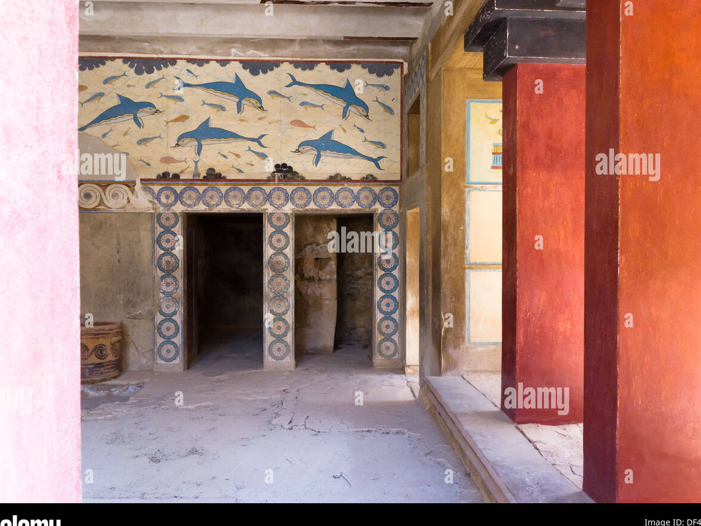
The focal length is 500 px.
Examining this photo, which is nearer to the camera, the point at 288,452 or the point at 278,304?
the point at 288,452

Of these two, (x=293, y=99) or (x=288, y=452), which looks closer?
(x=288, y=452)

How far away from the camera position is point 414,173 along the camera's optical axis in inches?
241

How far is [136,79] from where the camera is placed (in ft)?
22.1

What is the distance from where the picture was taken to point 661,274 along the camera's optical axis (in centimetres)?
199

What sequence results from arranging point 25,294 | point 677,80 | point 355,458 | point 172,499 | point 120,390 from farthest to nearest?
point 120,390
point 355,458
point 172,499
point 677,80
point 25,294

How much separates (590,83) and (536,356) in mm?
1787

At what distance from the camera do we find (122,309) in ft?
22.2

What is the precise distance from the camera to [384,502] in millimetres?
3023

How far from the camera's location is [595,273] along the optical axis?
2.17 m

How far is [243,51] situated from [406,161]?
8.55ft

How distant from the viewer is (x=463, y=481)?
3.22 m

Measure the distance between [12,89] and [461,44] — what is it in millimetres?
4111

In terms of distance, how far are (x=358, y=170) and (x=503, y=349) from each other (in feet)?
13.0

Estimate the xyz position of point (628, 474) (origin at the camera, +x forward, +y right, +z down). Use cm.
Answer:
(199, 113, 86)

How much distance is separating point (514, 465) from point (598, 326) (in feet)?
3.36

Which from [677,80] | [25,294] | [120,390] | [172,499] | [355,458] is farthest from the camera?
[120,390]

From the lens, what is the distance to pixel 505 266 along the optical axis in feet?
11.5

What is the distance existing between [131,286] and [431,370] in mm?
4220

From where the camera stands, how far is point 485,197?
4819 millimetres

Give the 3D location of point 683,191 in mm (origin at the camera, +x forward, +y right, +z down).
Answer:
(1971, 1337, -288)

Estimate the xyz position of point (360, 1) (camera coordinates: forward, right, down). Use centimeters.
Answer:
(521, 10, -271)

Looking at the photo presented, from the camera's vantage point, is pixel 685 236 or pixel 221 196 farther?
pixel 221 196
